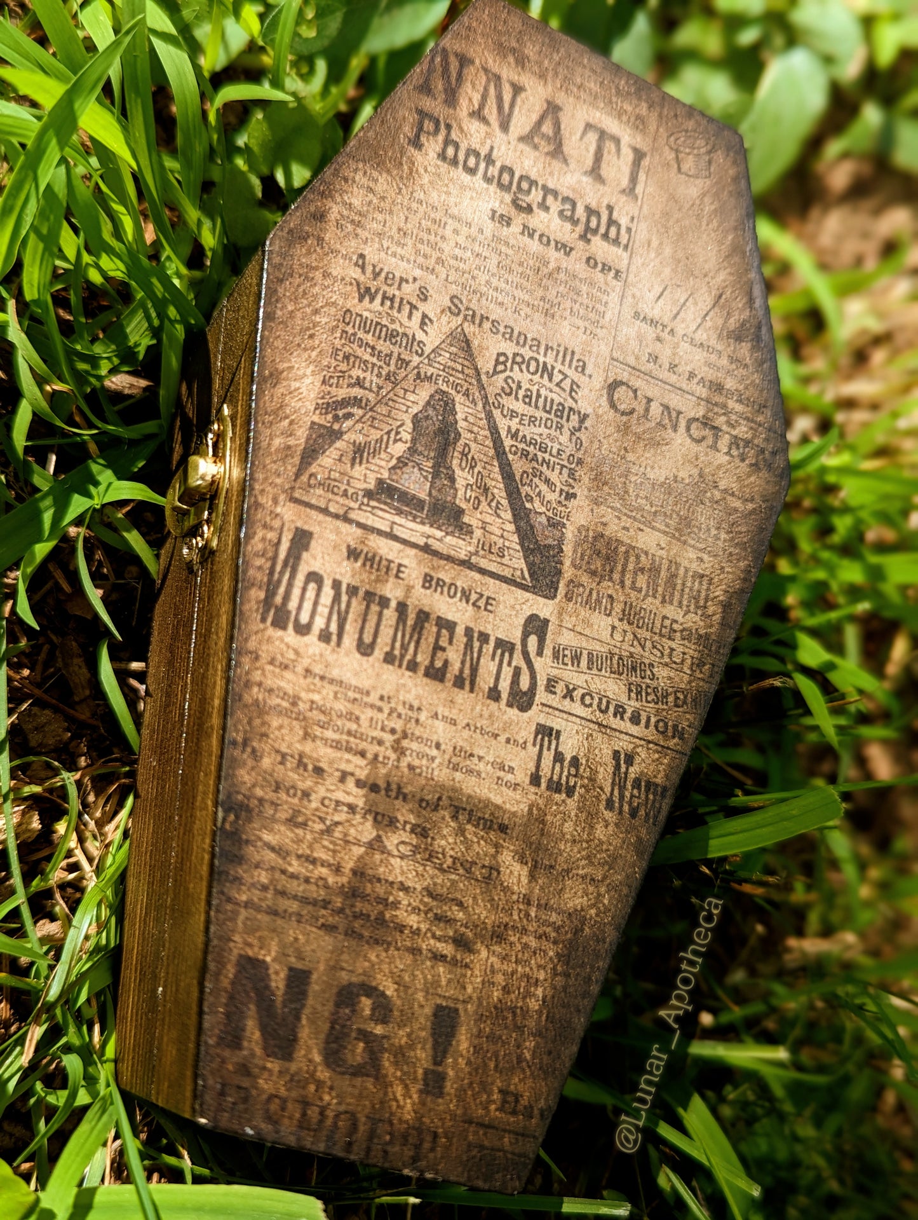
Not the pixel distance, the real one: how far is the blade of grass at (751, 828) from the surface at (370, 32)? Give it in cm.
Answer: 16.6 centimetres
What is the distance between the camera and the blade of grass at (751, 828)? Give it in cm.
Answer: 23.6 centimetres
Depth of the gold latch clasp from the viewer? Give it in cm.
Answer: 21.2 centimetres
